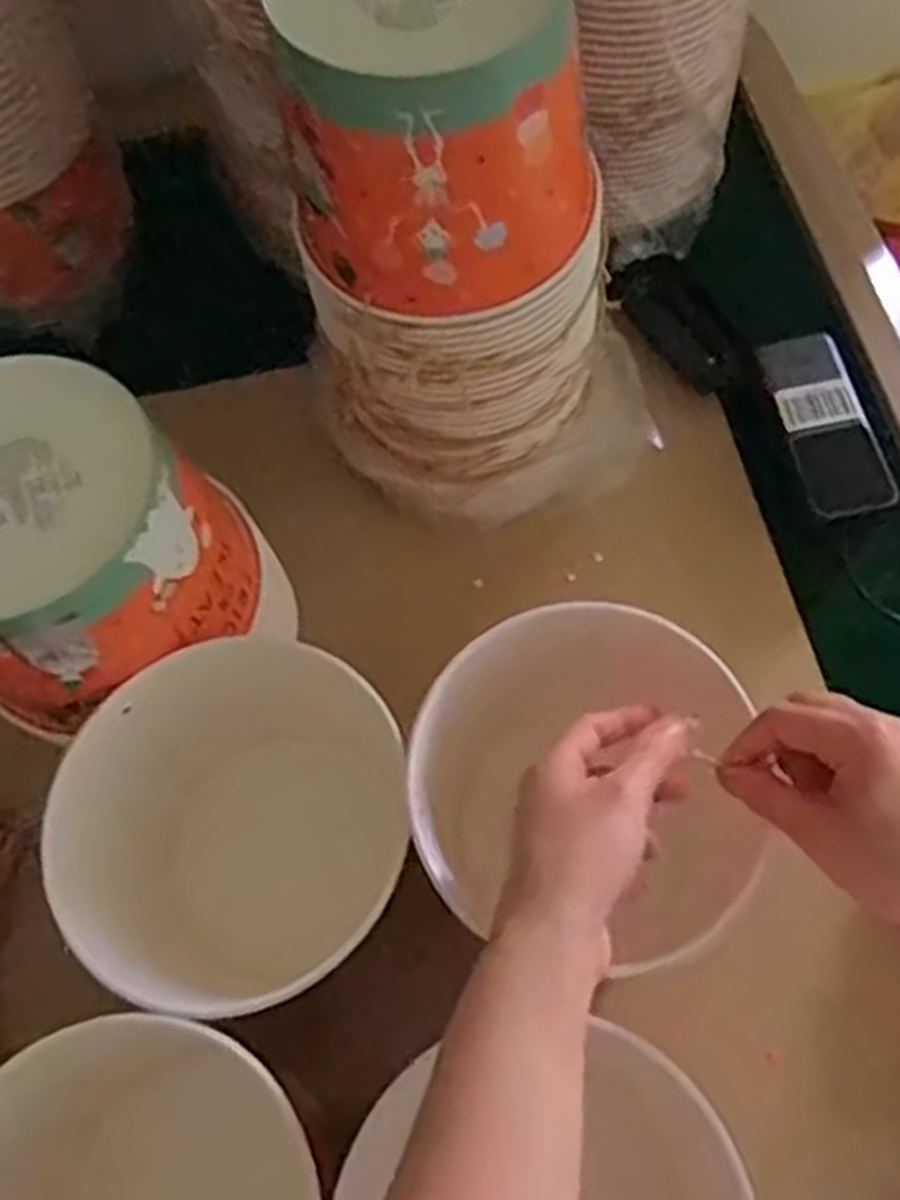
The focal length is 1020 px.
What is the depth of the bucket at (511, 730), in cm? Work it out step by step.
Opposite edges: (611, 603), (613, 978)
Real size ~ 18.7 cm
Size in pixels = sqrt((613 - 611)**2 + (978 - 603)**2) = 375 px
Distance = focal length * real size / size in pixels = 1020 * 18.7 / 375 = 50.9 cm
